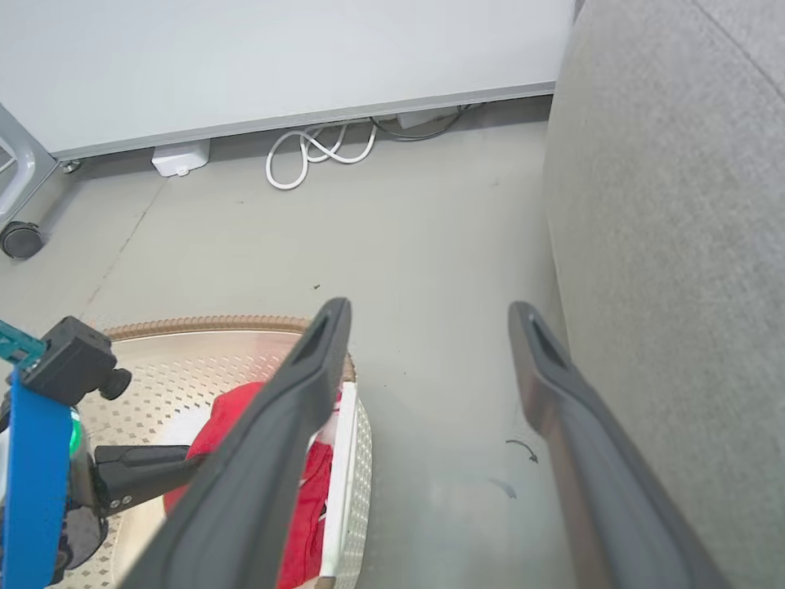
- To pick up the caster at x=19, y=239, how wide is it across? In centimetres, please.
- 6.6 cm
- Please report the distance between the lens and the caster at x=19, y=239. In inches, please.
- 25.0 in
